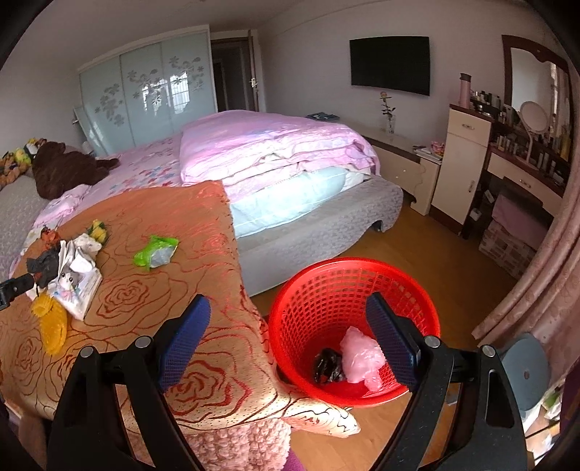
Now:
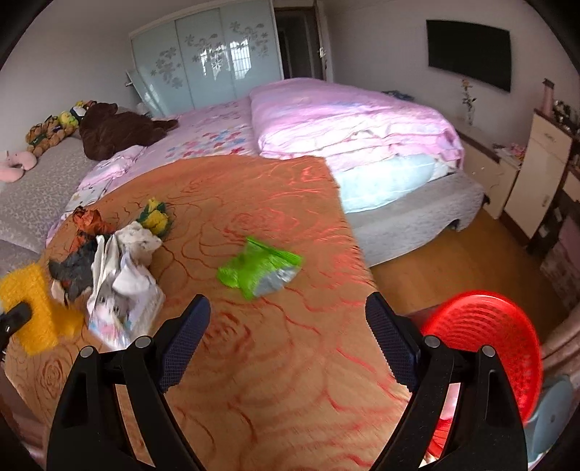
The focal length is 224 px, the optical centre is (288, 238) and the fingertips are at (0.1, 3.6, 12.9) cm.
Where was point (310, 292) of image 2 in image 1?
[185, 262]
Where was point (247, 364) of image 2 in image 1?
[145, 306]
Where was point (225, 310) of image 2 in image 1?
[136, 279]
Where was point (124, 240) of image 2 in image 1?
[77, 243]
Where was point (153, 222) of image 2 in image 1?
[96, 235]
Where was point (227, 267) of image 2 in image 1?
[138, 254]
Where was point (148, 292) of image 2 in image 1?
[91, 272]
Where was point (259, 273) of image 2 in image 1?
[153, 252]
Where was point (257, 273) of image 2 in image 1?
[151, 252]
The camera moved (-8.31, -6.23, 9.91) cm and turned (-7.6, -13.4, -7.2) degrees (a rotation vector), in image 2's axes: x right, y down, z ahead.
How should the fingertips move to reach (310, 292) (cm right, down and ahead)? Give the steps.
In image 1: (185, 262)
Lens distortion: small
With the camera's turn undone = (185, 262) rotated by (7.6, 13.4, 7.2) degrees = (243, 223)
Shift in y = 223 - 292 = -69 px
Pixels from centre = 223 - 238 = -15 px
Depth = (focal length · move down - pixels from centre · move ahead) / shift = (224 · (-6.23) - (-15) · 9.91) / (-69) = (-1395.52 - (-148.65)) / (-69) = -1246.87 / (-69) = 18.1 cm
Right of the camera = (x - centre x) · depth / focal length = (310 - 288) · 18.1 / 224 = 1.8 cm
Down from the camera = (y - centre y) · depth / focal length = (292 - 238) · 18.1 / 224 = 4.4 cm
From the fingertips = (right, down, depth) - fingertips = (1.8, 4.4, 18.1) - (0.1, 3.6, 12.9) = (1.7, 0.8, 5.2) cm
Between the fingers? no
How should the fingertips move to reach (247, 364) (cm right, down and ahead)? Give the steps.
In image 1: (145, 306)
Lens distortion: noticeable, but triangulation still works here
With the camera's turn undone = (145, 306) rotated by (7.6, 13.4, 7.2) degrees = (208, 256)
Shift in y = 256 - 364 = -108 px
Pixels from centre = 256 - 238 = 18 px
Depth = (focal length · move down - pixels from centre · move ahead) / shift = (224 · (-6.23) - 18 · 9.91) / (-108) = (-1395.52 - 178.38) / (-108) = -1573.9 / (-108) = 14.6 cm
Right of the camera ≈ -3.0 cm
Down from the camera ≈ 9.4 cm
From the fingertips = (right, down, depth) - fingertips = (-3.0, 9.4, 14.6) - (0.1, 3.6, 12.9) = (-3.1, 5.8, 1.7) cm
Between the fingers? no
